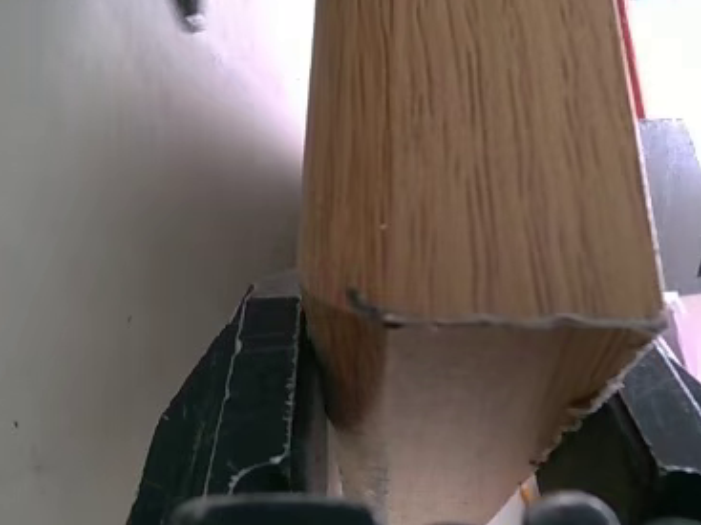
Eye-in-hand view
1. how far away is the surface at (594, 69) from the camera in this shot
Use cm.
6.8 cm
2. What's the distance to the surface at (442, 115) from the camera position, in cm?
6.6 cm
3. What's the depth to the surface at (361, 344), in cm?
6.3 cm
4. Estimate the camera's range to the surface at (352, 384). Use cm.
6.9 cm
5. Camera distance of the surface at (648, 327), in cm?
5.8 cm
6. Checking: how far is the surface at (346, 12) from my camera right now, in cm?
7.4 cm
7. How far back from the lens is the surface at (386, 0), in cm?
7.1 cm
